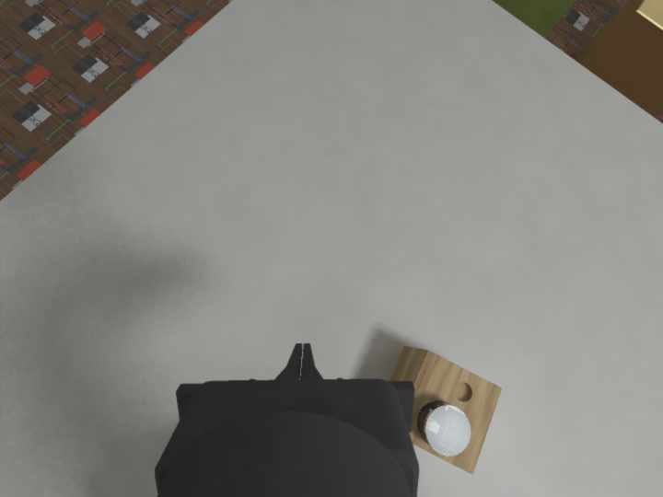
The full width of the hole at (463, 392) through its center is 1.8 centimetres.
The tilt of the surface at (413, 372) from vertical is 1 deg.
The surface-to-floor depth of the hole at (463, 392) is 0.6 centimetres.
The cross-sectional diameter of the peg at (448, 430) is 4.0 centimetres.
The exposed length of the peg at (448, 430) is 2.2 centimetres.
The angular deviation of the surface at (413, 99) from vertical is 90 deg.
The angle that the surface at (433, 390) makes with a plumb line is 90 deg.
